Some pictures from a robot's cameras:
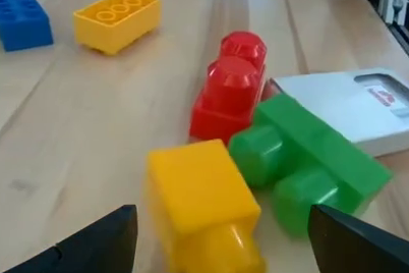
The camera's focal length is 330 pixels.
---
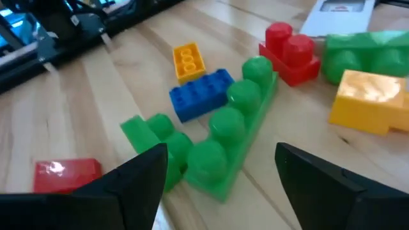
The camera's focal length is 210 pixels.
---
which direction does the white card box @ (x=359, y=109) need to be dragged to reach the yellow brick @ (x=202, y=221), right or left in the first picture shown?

left

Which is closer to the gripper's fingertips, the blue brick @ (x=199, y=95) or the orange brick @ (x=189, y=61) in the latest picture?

blue brick

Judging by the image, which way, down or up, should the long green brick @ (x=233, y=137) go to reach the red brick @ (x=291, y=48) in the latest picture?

up

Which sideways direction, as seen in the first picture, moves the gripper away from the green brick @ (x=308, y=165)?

left

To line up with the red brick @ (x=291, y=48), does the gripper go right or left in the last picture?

right

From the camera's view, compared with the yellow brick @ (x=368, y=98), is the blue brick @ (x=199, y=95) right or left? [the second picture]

left

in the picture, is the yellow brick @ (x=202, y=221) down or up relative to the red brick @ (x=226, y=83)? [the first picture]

down

